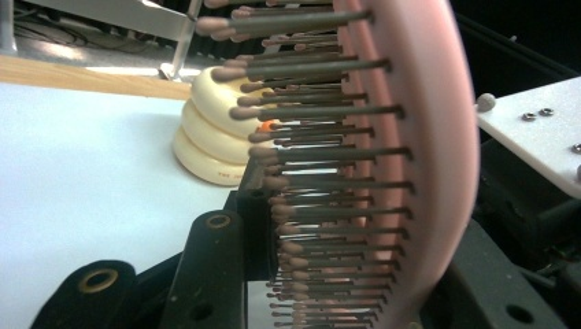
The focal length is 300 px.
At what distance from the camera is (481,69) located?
1002 millimetres

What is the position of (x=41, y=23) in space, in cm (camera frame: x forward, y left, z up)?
(160.7, 135.1, 76.7)

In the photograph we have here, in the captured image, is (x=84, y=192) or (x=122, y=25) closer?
(x=84, y=192)

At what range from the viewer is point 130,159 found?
29.4cm

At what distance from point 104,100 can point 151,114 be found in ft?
0.17

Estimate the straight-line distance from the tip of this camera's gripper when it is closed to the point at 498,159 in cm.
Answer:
9.2

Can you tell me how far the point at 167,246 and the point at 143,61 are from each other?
1915 millimetres

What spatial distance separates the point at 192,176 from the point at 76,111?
5.44 inches

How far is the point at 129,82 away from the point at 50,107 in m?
0.16

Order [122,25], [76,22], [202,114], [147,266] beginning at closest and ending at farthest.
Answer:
[147,266], [202,114], [122,25], [76,22]

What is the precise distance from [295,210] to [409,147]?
0.099 feet

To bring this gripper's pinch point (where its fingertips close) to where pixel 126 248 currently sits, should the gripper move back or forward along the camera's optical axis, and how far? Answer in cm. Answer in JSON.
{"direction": "forward", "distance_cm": 10.9}

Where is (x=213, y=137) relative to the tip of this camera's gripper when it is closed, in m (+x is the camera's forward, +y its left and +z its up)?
(0.175, 0.085, 0.034)

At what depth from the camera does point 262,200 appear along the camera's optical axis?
0.281 feet

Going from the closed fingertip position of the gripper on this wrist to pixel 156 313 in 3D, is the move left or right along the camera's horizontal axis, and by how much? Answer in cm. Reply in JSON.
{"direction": "left", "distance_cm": 3.8}

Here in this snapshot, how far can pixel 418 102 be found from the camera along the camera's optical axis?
4.7cm

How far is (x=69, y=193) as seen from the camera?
9.24 inches

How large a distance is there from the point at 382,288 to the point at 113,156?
290 millimetres

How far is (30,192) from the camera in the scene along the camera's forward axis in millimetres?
220

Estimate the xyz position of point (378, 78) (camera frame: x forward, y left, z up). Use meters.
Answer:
(0.052, -0.016, 0.015)

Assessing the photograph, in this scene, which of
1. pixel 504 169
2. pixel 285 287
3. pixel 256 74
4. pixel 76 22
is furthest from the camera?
pixel 76 22

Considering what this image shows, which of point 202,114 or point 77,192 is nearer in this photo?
point 77,192

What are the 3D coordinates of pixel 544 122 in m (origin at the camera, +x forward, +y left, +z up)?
(0.127, -0.109, 0.018)

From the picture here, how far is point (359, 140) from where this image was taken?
2.61 inches

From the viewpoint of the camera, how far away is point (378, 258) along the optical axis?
6.7 cm

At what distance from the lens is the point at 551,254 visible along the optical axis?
0.13 m

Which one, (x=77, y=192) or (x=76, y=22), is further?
(x=76, y=22)
